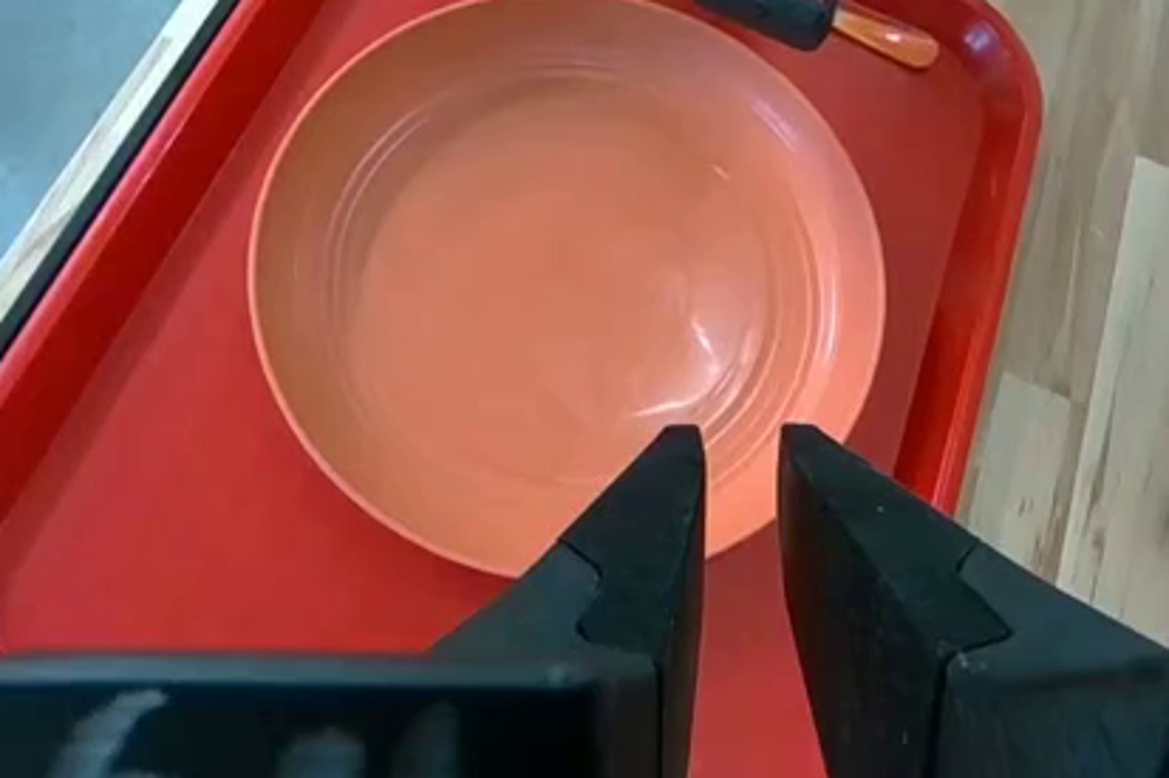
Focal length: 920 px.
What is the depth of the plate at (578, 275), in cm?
36.4
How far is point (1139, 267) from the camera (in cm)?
45.8
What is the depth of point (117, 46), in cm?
130.0
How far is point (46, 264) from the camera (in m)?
0.350
